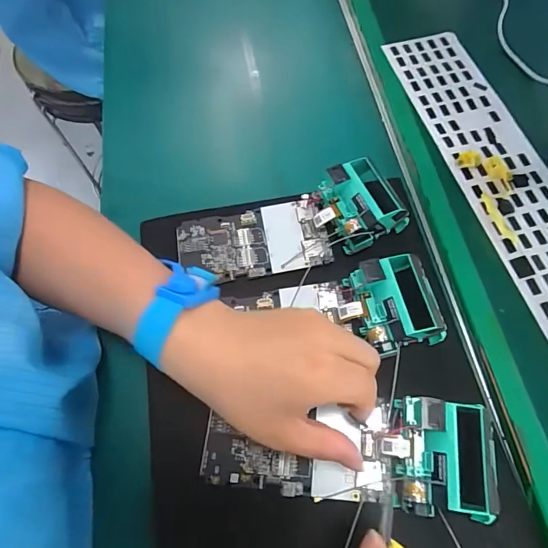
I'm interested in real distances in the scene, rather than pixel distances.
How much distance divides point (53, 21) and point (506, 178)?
68.0cm

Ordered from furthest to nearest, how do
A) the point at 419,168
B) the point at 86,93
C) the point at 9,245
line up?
the point at 86,93 → the point at 419,168 → the point at 9,245

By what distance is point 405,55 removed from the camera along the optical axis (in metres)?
0.40

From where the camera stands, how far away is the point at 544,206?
325 millimetres

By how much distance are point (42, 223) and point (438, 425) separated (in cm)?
29.5

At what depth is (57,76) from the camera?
2.304ft

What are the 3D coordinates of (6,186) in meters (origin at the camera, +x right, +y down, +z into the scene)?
(-0.181, -0.061, 0.272)

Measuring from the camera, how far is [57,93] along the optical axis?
2.555ft

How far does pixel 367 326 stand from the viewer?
28.9 cm

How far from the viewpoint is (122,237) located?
0.29 metres

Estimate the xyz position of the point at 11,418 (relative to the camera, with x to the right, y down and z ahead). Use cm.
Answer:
(-12.8, 7.0, 20.0)

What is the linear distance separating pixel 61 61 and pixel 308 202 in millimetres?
575

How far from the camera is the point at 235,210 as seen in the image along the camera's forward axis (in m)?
0.35

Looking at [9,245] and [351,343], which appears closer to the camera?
[351,343]

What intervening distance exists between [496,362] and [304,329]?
0.553 ft

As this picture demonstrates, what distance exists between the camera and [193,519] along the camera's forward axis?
29.5 cm

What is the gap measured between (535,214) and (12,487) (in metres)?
0.41

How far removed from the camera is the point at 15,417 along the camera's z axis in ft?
0.66

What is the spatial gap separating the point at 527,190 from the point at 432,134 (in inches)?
4.01

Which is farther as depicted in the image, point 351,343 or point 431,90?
point 431,90

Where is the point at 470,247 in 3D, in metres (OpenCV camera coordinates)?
(0.171, -0.024, 0.319)

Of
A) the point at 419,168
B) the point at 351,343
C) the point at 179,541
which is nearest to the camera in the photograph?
the point at 351,343
